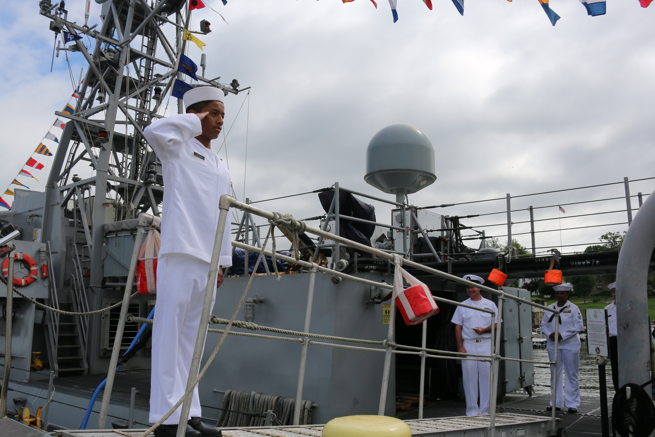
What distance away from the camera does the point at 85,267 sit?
10.8m

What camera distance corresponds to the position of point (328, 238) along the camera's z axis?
7.82 feet

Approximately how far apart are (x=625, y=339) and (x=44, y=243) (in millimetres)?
10508

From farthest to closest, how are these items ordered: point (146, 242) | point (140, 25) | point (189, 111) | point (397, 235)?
point (140, 25), point (397, 235), point (146, 242), point (189, 111)

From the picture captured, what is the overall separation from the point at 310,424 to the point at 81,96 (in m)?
10.4

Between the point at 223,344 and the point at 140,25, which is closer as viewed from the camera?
the point at 223,344

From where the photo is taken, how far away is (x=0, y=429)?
1.89 m

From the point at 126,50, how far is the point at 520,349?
10.8 m

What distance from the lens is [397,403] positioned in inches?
254

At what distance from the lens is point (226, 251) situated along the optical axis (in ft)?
7.73

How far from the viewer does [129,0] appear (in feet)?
38.4

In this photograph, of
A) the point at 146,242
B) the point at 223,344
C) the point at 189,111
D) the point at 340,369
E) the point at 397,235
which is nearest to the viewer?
the point at 189,111

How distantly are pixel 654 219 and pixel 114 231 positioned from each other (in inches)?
378

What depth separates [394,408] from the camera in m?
5.59

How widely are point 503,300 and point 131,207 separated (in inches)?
329

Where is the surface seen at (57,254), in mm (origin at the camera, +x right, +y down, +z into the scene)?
(-5980, 806, 10519)

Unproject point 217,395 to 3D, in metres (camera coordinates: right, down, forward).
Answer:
(-1.39, 2.24, 5.98)

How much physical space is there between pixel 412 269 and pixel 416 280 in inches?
148

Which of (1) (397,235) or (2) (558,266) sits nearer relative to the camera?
(2) (558,266)

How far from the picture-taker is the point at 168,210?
221 centimetres

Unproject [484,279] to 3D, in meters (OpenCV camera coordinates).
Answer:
(2.37, 0.92, 7.13)

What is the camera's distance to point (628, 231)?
12.1ft

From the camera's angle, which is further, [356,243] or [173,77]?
[173,77]
